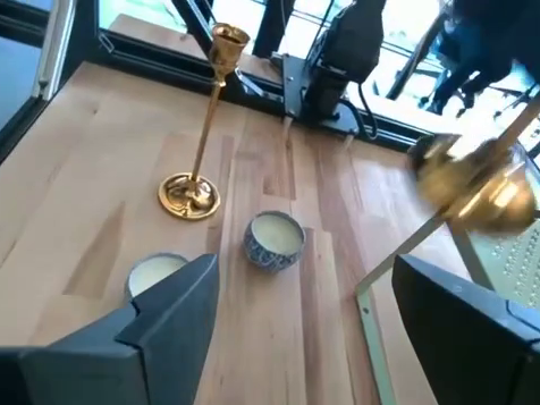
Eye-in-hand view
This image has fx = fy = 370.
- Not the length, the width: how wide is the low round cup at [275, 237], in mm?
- 60 millimetres.
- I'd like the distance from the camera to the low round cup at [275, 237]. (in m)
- 0.375 metres.
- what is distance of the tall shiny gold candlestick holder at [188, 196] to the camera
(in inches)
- 15.6 inches.
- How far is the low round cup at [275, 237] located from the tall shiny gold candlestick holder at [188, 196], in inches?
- 4.1 inches.
